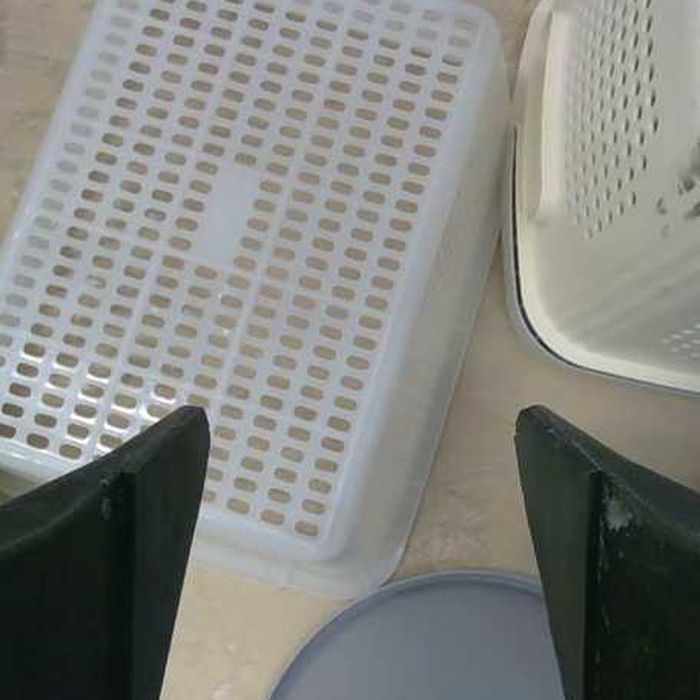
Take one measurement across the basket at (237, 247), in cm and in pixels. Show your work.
Physical size ≈ 24.7 cm
Edge pixels: (24, 189), (471, 324)
Size in pixels = √((471 - 24)² + (324 - 189)²) = 467 px
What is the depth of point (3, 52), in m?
0.422
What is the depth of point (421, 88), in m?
0.316
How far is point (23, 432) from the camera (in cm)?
29.2
